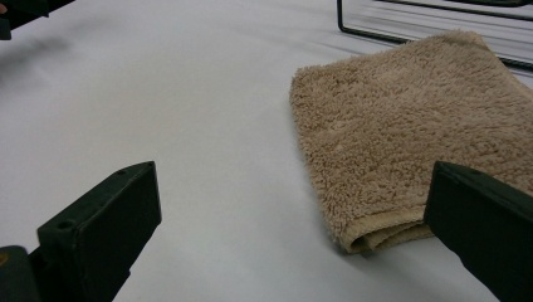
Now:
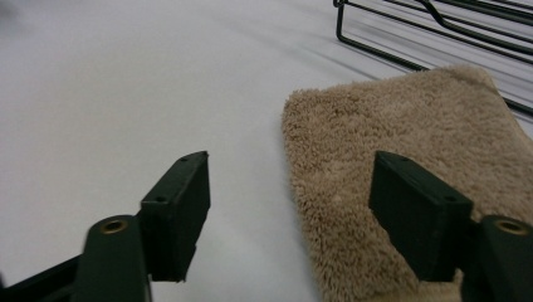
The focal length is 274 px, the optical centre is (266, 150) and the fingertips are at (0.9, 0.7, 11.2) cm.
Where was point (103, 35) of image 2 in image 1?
[138, 53]
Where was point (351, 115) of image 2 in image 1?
[351, 83]
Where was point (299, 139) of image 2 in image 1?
[305, 105]
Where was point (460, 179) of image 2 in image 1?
[454, 122]
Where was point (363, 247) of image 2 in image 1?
[363, 181]
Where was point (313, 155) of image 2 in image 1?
[317, 117]
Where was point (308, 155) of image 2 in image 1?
[313, 117]
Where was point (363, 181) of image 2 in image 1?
[363, 132]
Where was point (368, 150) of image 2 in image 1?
[367, 108]
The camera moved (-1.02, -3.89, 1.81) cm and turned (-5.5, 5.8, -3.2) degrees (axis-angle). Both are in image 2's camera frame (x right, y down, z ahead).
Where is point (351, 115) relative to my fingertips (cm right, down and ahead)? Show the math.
Match in image 1: (351, 83)
Lens distortion: small
Corrected for the turn = (351, 83) rotated by (5.5, -5.8, 3.2) degrees = (328, 61)
Shift in y = 61 - 115 = -54 px
Pixels from centre = 61 - 150 = -89 px
Depth = (focal length * move down - pixels from centre * move ahead) / shift = (274 * (-3.89) - (-89) * 1.81) / (-54) = (-1065.86 - (-161.09)) / (-54) = -904.77 / (-54) = 16.8 cm
Right of the camera = (x - centre x) * depth / focal length = (351 - 266) * 16.8 / 274 = 5.2 cm
Down from the camera = (y - centre y) * depth / focal length = (115 - 150) * 16.8 / 274 = -2.1 cm
From the fingertips = (right, down, depth) - fingertips = (5.2, -2.1, 16.8) - (0.9, 0.7, 11.2) = (4.3, -2.8, 5.6) cm
Between the fingers? no
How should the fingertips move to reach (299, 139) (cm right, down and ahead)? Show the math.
Match in image 1: (305, 105)
Lens distortion: small
Corrected for the turn = (305, 105) rotated by (5.5, -5.8, 3.2) degrees = (281, 80)
Shift in y = 80 - 139 = -59 px
Pixels from centre = 80 - 150 = -70 px
Depth = (focal length * move down - pixels from centre * move ahead) / shift = (274 * (-3.89) - (-70) * 1.81) / (-59) = (-1065.86 - (-126.7)) / (-59) = -939.16 / (-59) = 15.9 cm
Right of the camera = (x - centre x) * depth / focal length = (299 - 266) * 15.9 / 274 = 1.9 cm
Down from the camera = (y - centre y) * depth / focal length = (139 - 150) * 15.9 / 274 = -0.6 cm
From the fingertips = (right, down, depth) - fingertips = (1.9, -0.6, 15.9) - (0.9, 0.7, 11.2) = (1.0, -1.3, 4.7) cm
Between the fingers? no
